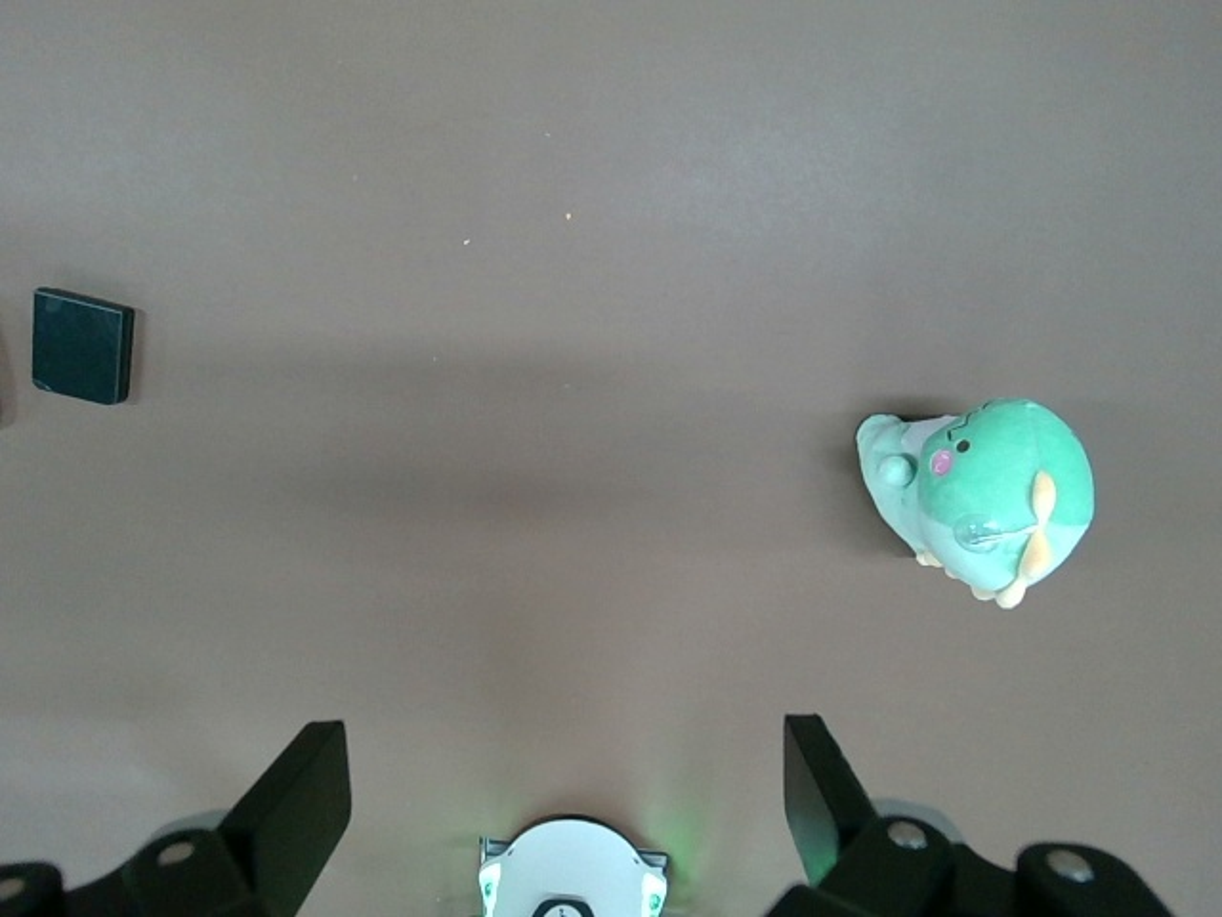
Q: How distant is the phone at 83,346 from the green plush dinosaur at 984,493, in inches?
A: roughly 27.1 inches
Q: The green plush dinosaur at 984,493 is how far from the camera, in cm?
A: Somewhere near 44.5 centimeters.
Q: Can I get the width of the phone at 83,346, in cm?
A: 8.1 centimeters wide.
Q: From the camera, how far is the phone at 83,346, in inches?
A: Its depth is about 23.7 inches.
